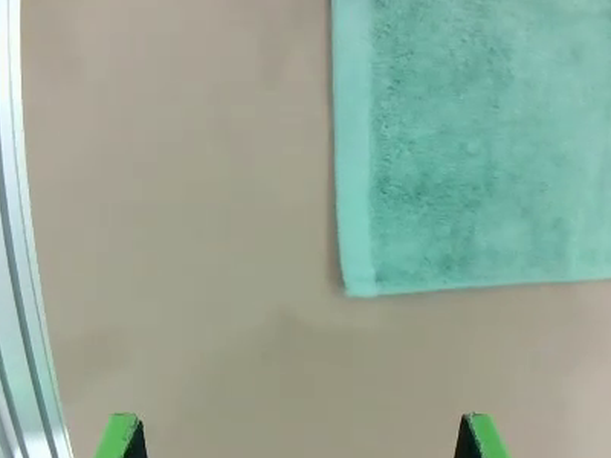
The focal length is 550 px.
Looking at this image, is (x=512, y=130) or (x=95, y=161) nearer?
(x=95, y=161)

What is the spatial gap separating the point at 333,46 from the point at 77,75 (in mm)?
124

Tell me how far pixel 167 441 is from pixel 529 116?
0.891 feet

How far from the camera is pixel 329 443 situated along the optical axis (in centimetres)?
30.8

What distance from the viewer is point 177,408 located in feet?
0.954

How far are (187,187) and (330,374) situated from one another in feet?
0.420

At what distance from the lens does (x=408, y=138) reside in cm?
27.4

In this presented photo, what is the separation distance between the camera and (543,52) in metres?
0.272

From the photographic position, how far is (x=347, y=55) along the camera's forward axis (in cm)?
26.1

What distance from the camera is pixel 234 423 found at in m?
0.297

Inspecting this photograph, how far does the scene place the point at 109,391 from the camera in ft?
0.929

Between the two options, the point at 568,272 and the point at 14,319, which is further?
the point at 14,319

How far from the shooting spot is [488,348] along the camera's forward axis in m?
0.308

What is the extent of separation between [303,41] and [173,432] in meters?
0.221

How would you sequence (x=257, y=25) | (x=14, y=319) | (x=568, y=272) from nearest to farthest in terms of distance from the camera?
(x=257, y=25)
(x=568, y=272)
(x=14, y=319)

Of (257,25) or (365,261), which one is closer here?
(257,25)

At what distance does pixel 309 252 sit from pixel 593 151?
174 mm

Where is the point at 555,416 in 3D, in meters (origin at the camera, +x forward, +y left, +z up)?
(0.328, -0.168, -0.120)

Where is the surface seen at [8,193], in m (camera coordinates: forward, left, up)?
(0.383, 0.226, 0.032)

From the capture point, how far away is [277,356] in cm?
29.1

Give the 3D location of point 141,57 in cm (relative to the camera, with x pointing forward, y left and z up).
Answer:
(24.9, 7.7, 8.3)

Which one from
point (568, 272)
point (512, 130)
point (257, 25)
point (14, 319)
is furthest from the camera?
point (14, 319)

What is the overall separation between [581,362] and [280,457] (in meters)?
0.201
